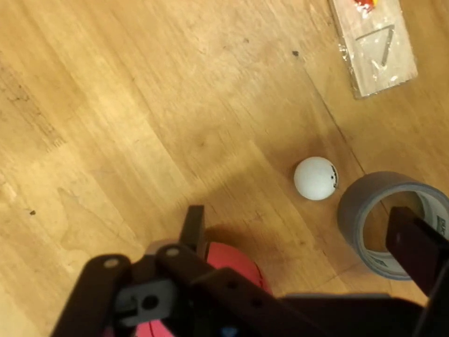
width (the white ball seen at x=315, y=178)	4.0 cm
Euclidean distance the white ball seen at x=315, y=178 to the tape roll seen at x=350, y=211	4.4 cm
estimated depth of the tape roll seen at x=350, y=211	31.0 cm
